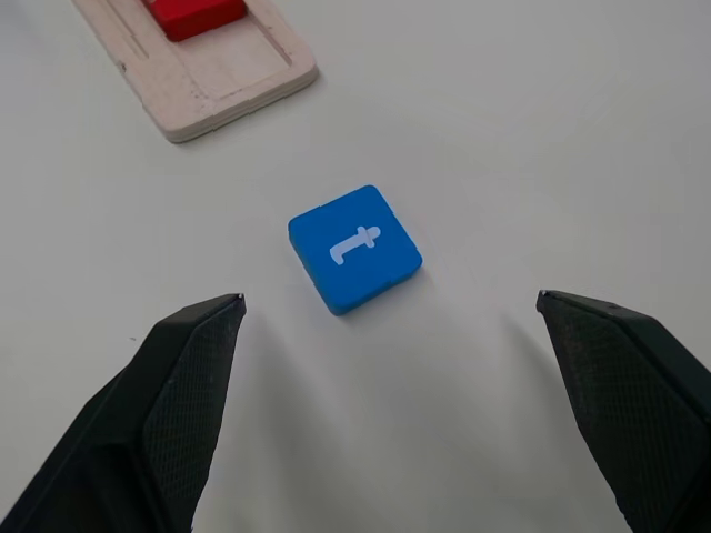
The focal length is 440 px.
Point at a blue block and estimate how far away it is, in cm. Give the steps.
Location: (357, 252)
Edges: (307, 272), (398, 221)
Span in the image = √((398 − 307)² + (272 − 221)²) = 104 px
Actual span ≈ 3.0 cm
Depth = focal length × actual span ÷ span in the image = 440 × 3.0 ÷ 104 = 12.7 cm
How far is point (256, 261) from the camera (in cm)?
13.4
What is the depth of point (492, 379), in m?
0.127
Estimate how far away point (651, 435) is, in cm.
6.5
